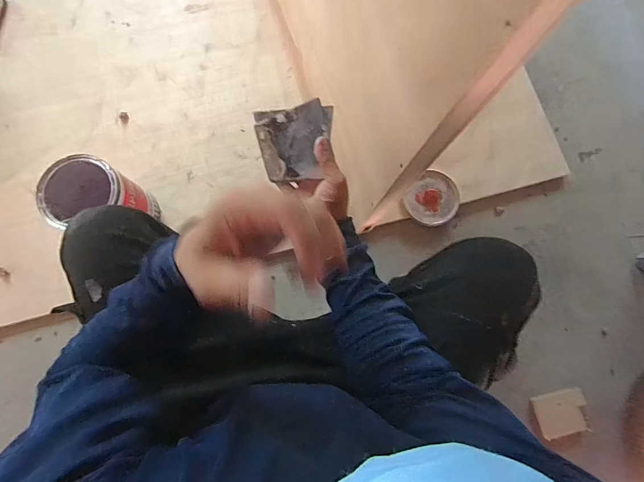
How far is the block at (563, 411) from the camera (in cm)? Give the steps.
Endpoints: (535, 417), (586, 402)
True size: about 12.8 cm
Apparent size = sqrt((586 - 535)^2 + (417 - 402)^2) = 53 px
Focal length: about 350 px
Depth = focal length * true size / apparent size = 350 * 12.8 / 53 = 84.5 cm
